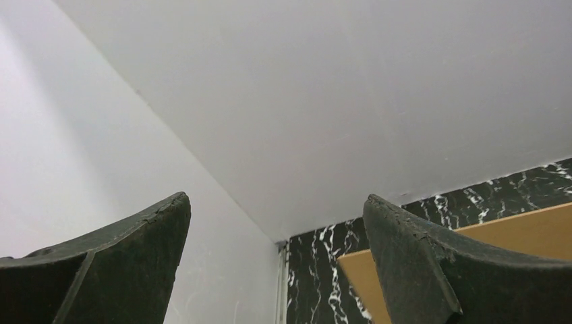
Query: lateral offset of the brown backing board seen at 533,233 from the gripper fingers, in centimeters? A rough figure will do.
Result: Right by 22 cm
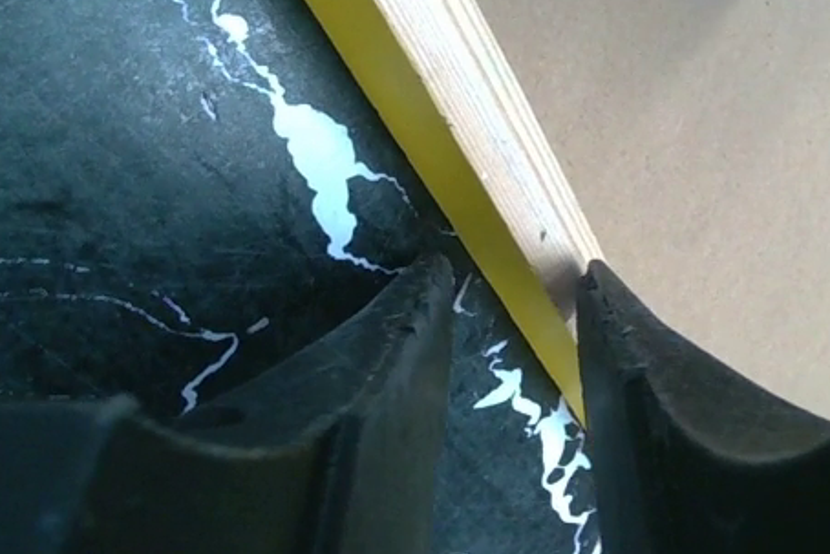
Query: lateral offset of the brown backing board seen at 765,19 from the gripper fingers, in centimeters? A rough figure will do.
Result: Right by 7 cm
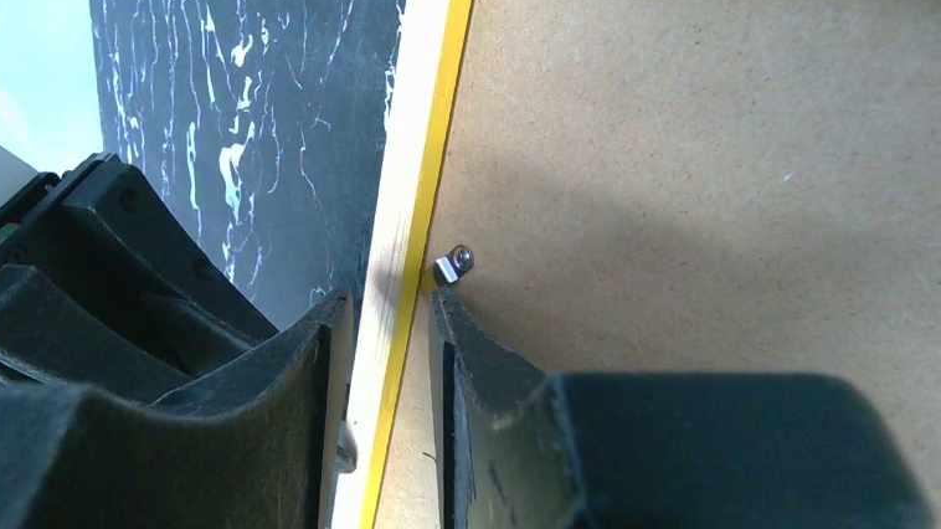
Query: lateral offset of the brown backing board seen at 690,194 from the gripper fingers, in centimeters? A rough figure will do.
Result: Right by 6 cm
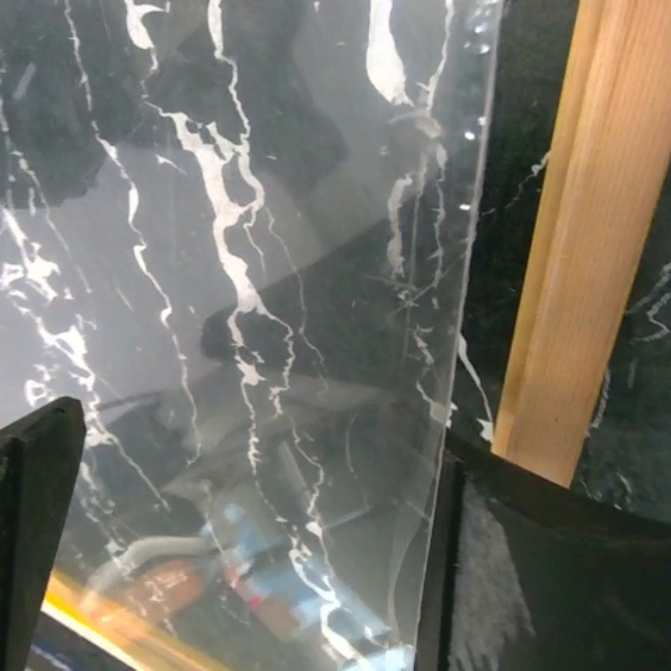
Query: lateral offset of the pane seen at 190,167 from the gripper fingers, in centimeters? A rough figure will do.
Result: Left by 1 cm
